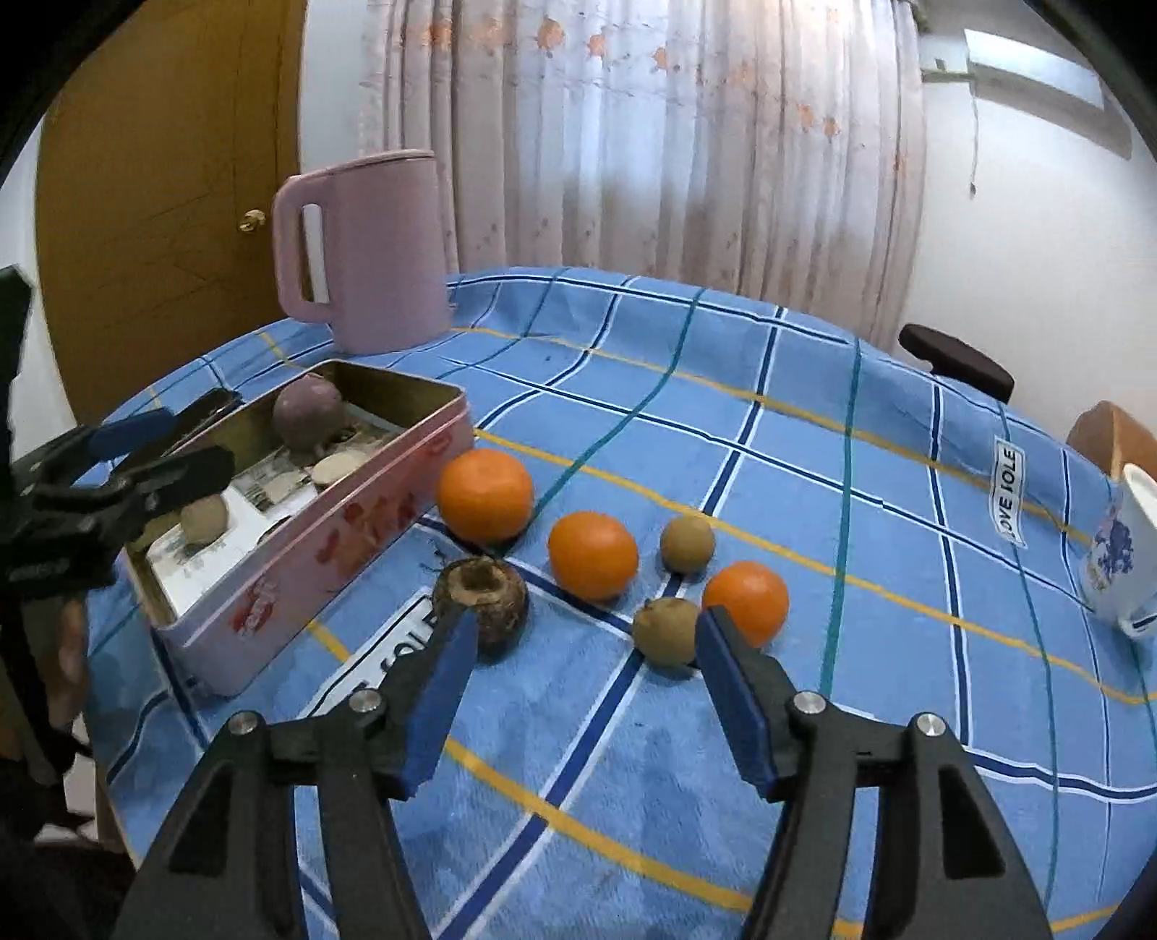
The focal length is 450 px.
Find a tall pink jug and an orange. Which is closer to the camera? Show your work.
Tall pink jug: at (383, 249), depth ≈ 35.5 cm
Orange: at (592, 549), depth ≈ 17.4 cm
Depths: 17.4 < 35.5
Answer: orange
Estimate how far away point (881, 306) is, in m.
1.694
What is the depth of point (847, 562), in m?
0.200
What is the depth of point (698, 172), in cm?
103.9
